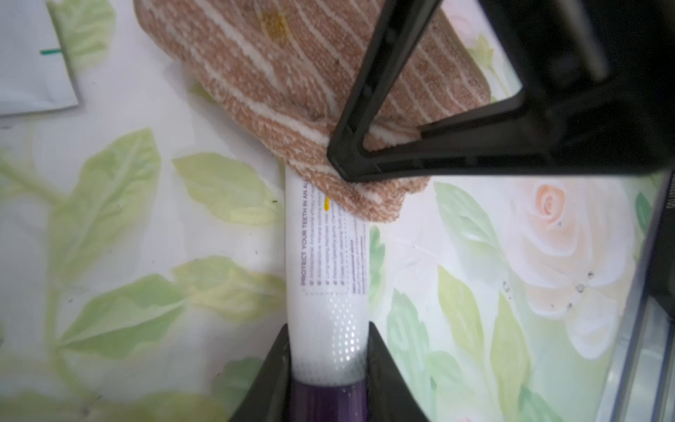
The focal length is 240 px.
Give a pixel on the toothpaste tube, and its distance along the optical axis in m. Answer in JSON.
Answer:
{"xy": [325, 263], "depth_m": 0.084}

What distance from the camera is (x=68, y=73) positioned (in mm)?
94

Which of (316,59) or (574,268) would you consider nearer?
(316,59)

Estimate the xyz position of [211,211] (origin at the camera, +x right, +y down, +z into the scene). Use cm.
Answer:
(-5.0, 0.2, 9.8)

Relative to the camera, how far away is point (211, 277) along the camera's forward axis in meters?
0.093

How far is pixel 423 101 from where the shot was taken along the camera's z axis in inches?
4.24

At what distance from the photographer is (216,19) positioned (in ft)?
0.281

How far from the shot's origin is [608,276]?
15.9cm

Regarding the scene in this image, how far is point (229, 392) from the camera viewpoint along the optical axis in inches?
3.41

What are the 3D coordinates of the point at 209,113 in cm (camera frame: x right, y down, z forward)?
(-5.5, -3.9, 10.6)

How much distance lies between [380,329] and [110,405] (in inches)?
3.93

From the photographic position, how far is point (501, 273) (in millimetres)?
134

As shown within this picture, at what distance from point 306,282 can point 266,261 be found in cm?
2.5

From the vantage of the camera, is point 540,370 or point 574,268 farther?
point 574,268

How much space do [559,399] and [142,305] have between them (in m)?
0.207

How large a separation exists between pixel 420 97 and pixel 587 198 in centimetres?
16.3

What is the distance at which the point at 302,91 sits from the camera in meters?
0.097

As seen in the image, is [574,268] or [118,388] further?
[574,268]
